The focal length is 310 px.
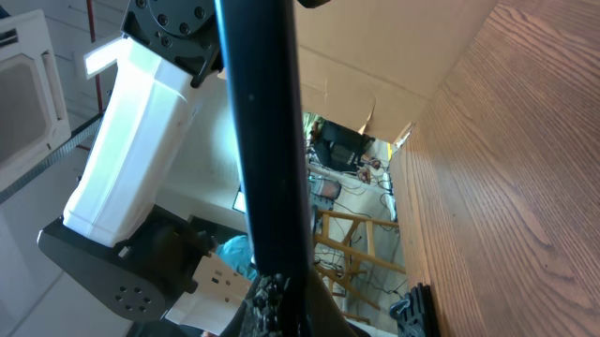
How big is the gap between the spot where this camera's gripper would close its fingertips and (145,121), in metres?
0.184

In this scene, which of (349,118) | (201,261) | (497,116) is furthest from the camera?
(349,118)

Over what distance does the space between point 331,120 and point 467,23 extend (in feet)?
1.163

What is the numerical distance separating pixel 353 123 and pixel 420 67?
20.0 centimetres

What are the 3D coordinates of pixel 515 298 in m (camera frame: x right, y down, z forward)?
(0.241, 0.145, 0.334)

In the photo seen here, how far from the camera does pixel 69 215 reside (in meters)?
0.262

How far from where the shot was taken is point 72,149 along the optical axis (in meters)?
2.578

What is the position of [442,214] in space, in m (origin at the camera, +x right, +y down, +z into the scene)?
(0.246, 0.081, 0.512)

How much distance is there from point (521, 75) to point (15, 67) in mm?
2170

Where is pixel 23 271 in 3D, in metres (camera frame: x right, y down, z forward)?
(-2.495, 0.958, 2.755)

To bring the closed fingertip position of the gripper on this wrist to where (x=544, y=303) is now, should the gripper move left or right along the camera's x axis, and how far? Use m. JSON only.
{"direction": "right", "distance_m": 0.248}

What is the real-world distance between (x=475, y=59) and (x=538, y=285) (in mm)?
435

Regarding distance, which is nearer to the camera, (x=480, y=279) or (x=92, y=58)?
(x=480, y=279)

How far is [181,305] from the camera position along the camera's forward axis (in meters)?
0.297

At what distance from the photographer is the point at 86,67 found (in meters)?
2.119

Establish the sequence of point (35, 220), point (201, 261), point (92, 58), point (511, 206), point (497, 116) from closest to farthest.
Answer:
point (201, 261)
point (511, 206)
point (497, 116)
point (92, 58)
point (35, 220)

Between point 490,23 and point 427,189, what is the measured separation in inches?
13.33

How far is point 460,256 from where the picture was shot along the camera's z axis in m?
0.437

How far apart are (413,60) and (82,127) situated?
2937 mm

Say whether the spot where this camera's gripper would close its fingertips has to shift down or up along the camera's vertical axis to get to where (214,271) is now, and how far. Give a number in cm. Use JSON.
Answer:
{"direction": "down", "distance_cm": 7.7}

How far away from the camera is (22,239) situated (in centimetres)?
264.8

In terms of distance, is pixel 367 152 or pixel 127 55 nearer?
pixel 127 55

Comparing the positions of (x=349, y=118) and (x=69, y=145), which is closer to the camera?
(x=349, y=118)

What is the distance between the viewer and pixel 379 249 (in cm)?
252.2

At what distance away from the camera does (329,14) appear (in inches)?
25.36

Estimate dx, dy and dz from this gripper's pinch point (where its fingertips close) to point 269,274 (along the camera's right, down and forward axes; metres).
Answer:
(-0.006, -0.010, -0.024)

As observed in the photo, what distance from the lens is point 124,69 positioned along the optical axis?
0.208 meters
